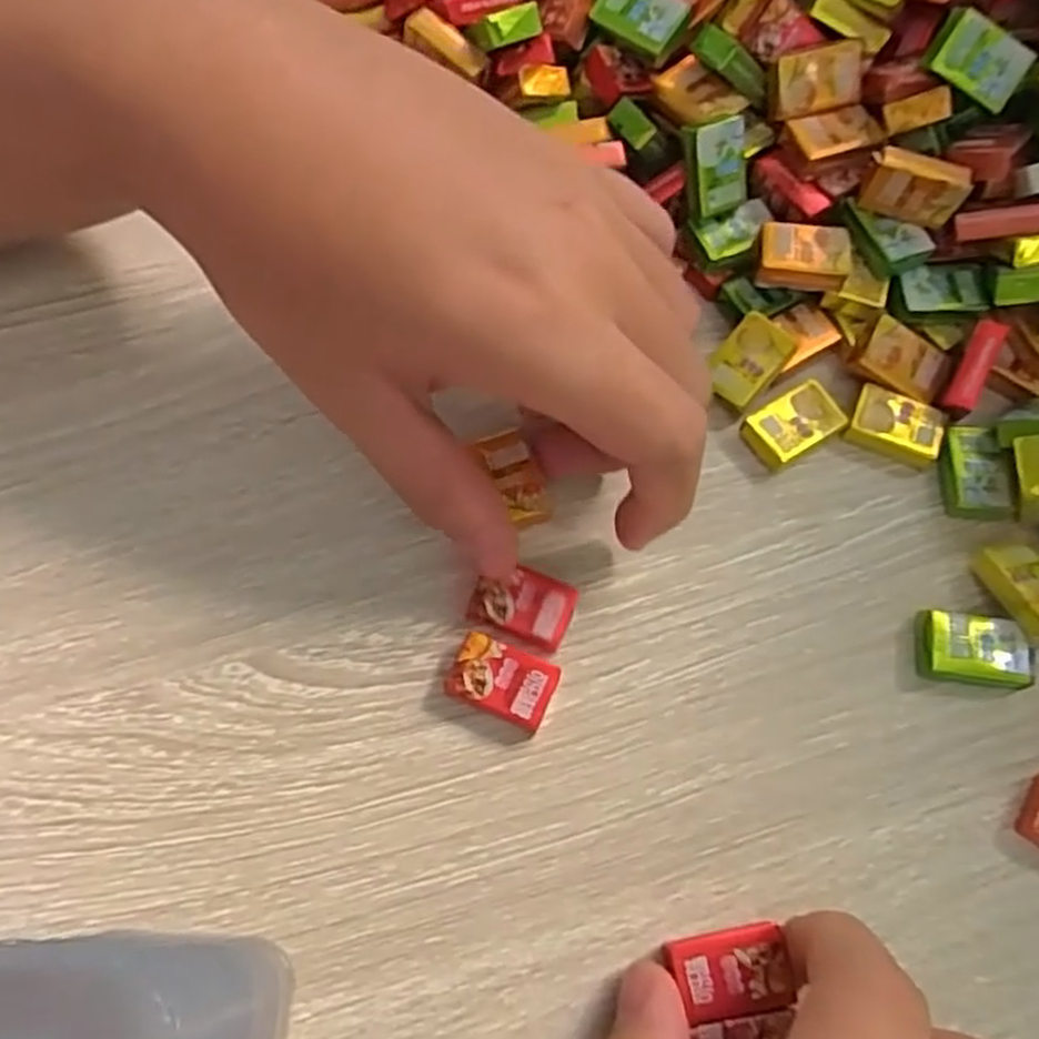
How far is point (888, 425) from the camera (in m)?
0.24
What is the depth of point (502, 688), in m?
0.21
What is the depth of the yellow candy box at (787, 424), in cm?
24.6
